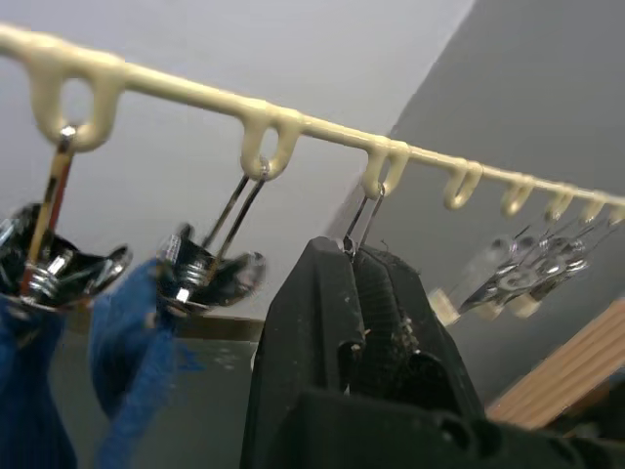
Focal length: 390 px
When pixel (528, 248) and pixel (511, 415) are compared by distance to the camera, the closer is pixel (528, 248).
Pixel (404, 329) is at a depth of 6.7 cm.
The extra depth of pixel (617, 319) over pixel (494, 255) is 20.2 cm.
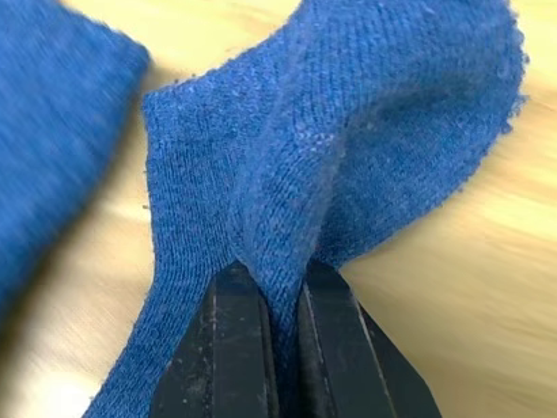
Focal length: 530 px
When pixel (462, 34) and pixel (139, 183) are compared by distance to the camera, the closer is pixel (462, 34).
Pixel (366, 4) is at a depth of 9.1 cm.
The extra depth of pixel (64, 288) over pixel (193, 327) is 3.0 cm.
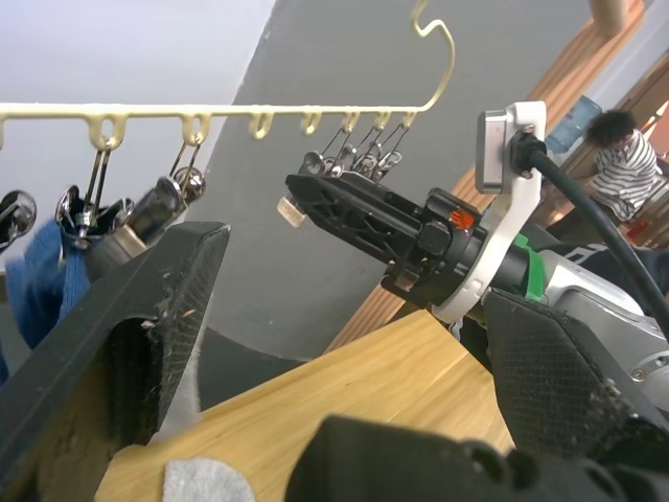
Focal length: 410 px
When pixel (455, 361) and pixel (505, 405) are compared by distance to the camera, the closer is pixel (505, 405).
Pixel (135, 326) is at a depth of 6.2 cm.
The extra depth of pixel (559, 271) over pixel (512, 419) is 13.4 cm.
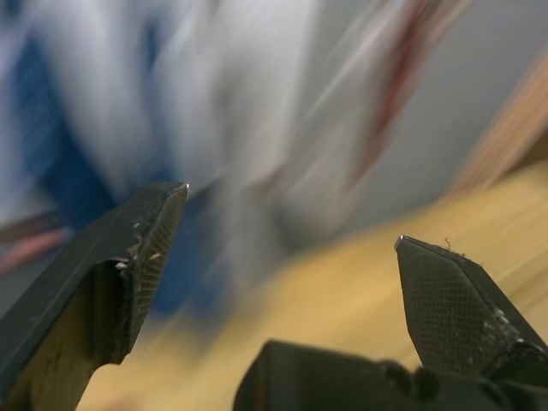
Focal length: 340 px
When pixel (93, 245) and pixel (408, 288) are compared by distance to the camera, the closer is pixel (93, 245).
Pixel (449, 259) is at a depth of 8.1 cm.
